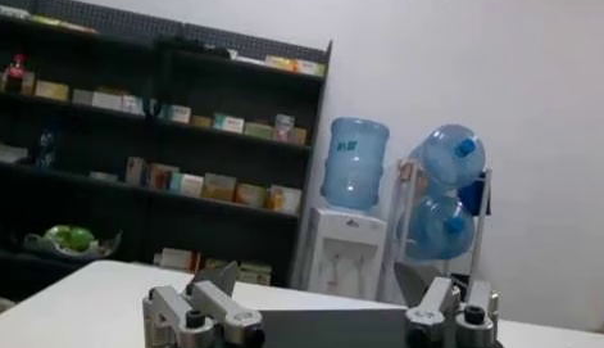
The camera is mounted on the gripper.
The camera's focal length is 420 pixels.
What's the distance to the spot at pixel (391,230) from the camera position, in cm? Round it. Around 209cm
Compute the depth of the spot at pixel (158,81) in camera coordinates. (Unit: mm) Around 1825mm
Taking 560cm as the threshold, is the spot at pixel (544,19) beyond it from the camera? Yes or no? No
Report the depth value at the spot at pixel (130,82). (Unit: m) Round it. Around 2.08m
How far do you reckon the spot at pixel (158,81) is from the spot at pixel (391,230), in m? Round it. Around 1.30m
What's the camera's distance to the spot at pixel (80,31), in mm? Around 1838mm
